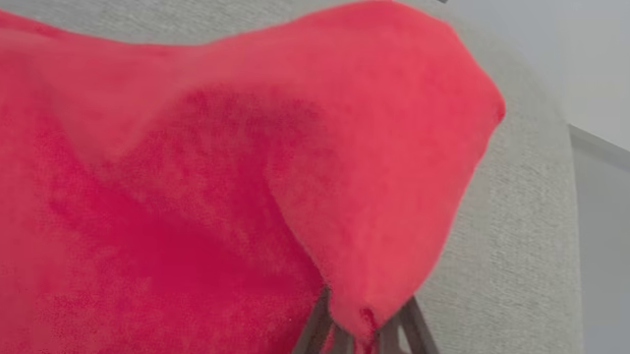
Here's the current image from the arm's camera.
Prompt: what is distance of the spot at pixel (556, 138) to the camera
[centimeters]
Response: 35.2 centimeters.

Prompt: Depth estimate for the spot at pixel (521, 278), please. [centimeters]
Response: Roughly 28.6 centimeters.

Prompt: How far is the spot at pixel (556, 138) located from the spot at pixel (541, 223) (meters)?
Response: Somewhere around 0.077 meters.

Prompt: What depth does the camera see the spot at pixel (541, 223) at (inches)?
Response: 12.2 inches or so.

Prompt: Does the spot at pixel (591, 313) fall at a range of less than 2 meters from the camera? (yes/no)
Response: Yes.

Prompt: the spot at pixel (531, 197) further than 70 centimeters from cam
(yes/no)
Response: No.

